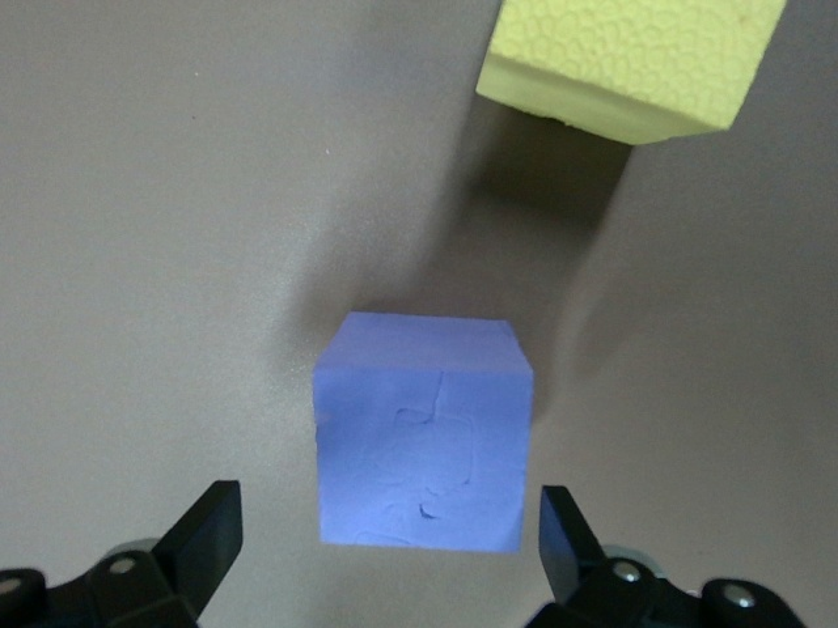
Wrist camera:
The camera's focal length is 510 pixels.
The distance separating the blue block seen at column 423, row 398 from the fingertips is 4.6 centimeters.
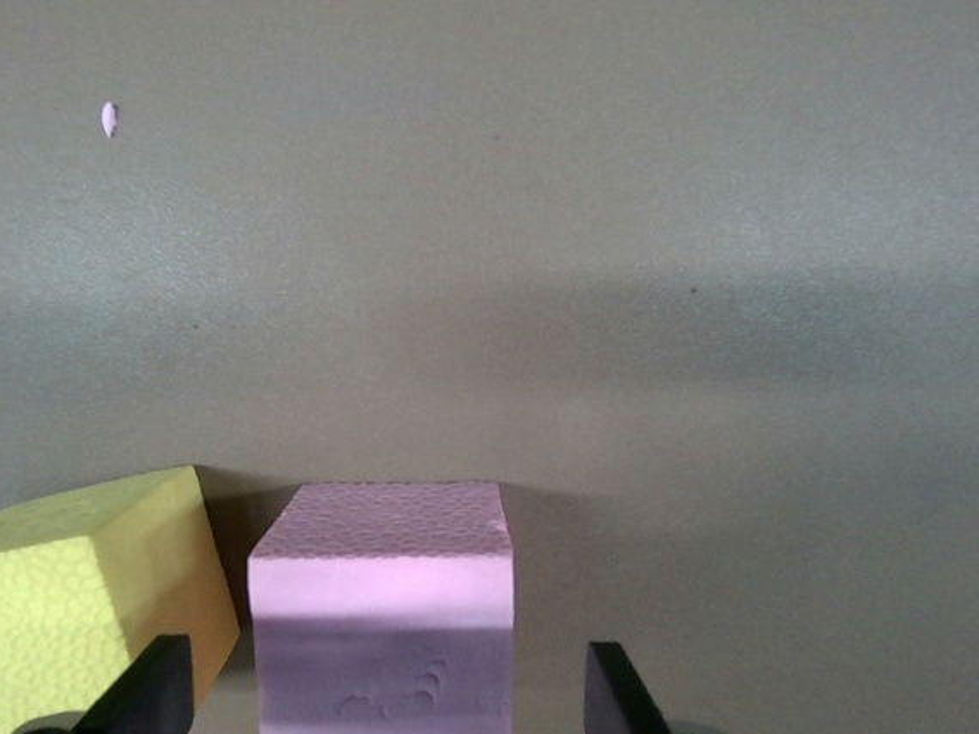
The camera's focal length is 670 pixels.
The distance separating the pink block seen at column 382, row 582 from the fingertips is 3.0 centimeters.
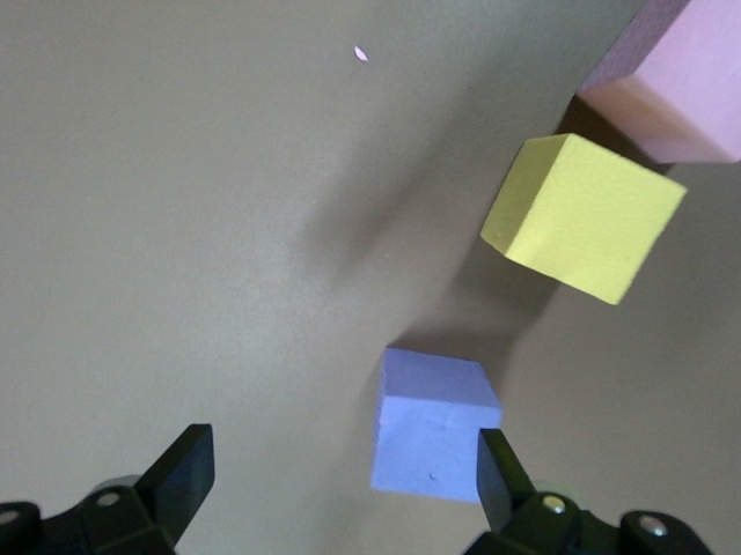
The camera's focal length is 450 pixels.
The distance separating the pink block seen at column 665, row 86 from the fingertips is 20.0 centimeters.
